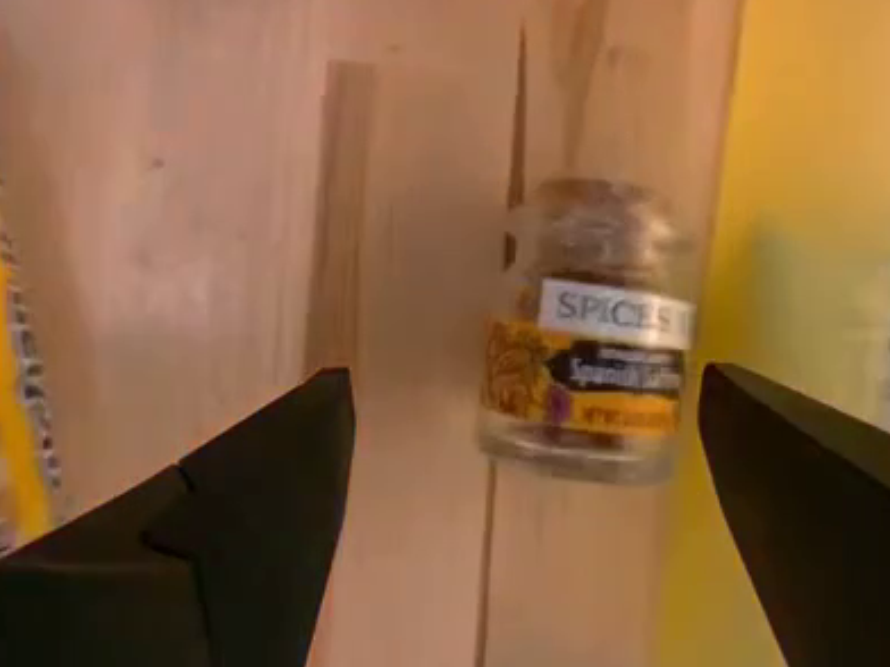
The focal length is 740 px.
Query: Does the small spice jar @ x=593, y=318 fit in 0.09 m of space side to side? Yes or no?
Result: Yes.
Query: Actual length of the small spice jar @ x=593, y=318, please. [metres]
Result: 0.058 m.
